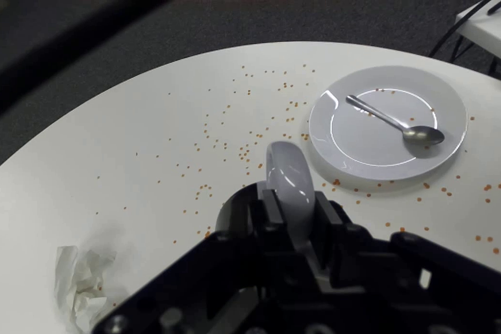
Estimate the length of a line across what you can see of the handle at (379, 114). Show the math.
Real size ≈ 9.6 cm
Edge pixels: (346, 97), (407, 129)
Apparent size = √((407 - 346)² + (129 - 97)²) = 69 px
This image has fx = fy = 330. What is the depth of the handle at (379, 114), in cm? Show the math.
Depth = focal length · real size / apparent size = 330 · 9.6 / 69 = 45.9 cm
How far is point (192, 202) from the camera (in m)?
0.491
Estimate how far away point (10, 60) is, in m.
2.723
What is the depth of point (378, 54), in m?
0.512
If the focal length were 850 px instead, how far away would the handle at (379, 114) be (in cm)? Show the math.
Depth = focal length · real size / apparent size = 850 · 9.6 / 69 = 118.3 cm
